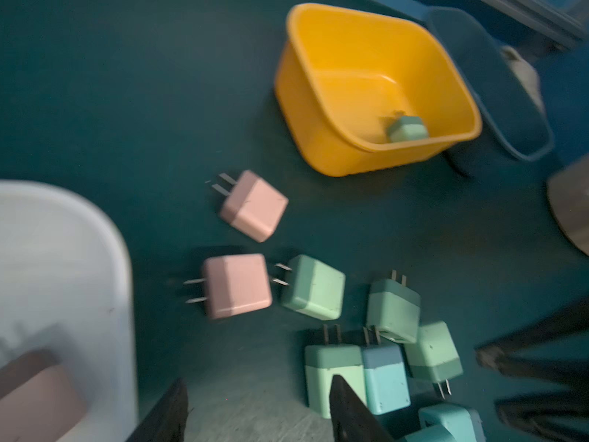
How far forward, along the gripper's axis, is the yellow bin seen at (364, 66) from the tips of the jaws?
That'd be 0.332 m.
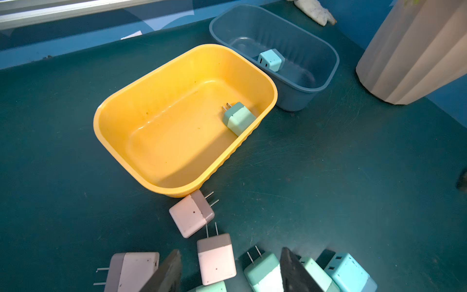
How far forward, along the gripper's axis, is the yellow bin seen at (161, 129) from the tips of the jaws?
That'd be 0.187 m.
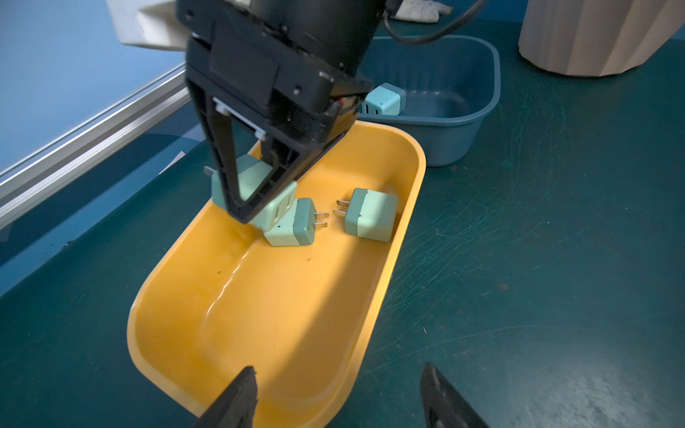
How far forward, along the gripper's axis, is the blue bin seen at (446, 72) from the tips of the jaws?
That'd be 0.297 m.
